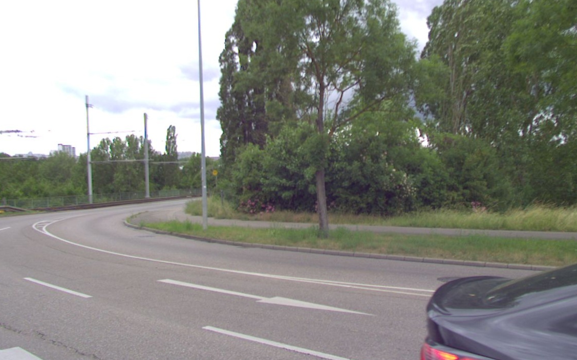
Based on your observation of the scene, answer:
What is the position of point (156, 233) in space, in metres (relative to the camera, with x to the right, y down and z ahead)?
(-5.88, 2.35, 22.84)

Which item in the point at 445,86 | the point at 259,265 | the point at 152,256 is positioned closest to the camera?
the point at 259,265

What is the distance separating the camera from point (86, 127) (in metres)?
62.5

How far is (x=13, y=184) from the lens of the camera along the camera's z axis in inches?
2697

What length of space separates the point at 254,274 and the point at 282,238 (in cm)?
662

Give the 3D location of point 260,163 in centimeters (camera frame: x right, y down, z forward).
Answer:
(-154, -87, 2898)

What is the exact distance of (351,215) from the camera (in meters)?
24.5

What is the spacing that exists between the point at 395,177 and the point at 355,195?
2230 mm

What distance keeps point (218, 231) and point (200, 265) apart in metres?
8.33

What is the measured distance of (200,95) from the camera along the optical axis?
21.4m

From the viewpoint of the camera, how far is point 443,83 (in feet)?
50.8

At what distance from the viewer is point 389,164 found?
2479 centimetres

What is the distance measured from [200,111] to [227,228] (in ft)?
16.2

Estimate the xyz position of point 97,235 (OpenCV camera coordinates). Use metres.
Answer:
(-8.42, 2.40, 22.66)

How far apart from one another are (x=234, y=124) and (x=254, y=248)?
31503 mm

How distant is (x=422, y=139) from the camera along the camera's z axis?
28493 millimetres

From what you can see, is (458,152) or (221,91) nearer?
(458,152)

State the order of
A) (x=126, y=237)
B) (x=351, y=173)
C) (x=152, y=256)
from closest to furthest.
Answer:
(x=152, y=256) < (x=126, y=237) < (x=351, y=173)

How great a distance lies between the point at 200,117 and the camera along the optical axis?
845 inches

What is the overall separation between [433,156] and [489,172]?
2895 mm

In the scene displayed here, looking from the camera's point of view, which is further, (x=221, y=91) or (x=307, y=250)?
(x=221, y=91)

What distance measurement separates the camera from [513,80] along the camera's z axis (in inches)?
1539

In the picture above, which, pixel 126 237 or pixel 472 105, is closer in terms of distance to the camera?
pixel 126 237
